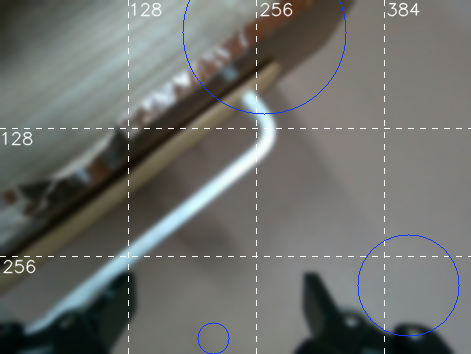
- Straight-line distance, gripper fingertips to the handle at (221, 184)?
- Around 0.066 m
